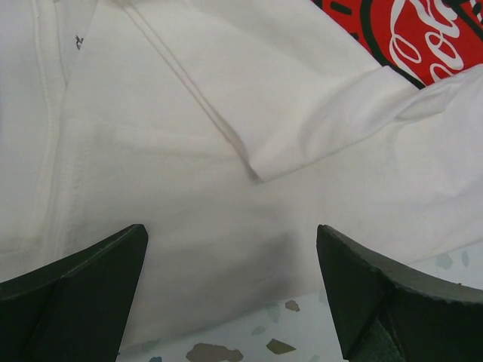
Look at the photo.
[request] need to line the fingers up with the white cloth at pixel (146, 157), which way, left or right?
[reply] Left.
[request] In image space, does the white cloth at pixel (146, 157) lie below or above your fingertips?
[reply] Above.
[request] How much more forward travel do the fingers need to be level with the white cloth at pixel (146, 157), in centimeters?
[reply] 3.1 centimeters.
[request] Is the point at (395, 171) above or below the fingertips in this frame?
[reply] Above.
